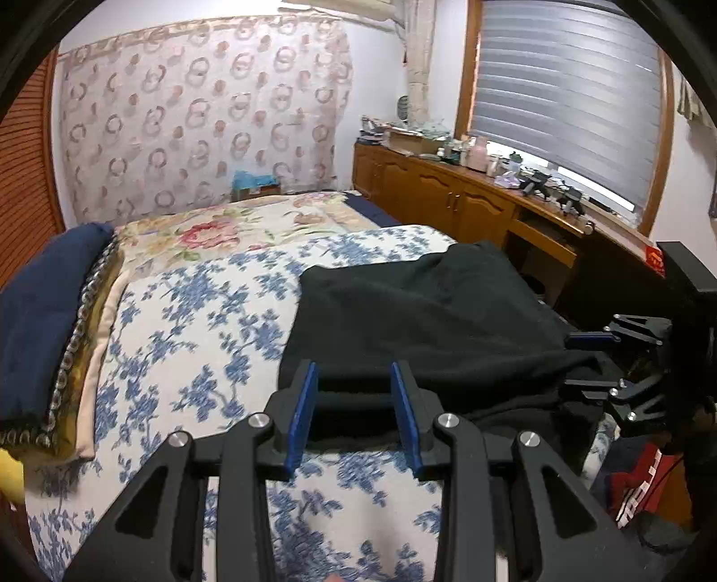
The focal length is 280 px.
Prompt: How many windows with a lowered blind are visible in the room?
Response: There is one window with a lowered blind.

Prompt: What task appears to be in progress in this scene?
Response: Folding a dark cloth item

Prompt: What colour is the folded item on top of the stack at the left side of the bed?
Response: The item on top of the stack is navy blue.

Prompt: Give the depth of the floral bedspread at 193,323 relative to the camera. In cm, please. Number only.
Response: 25.8

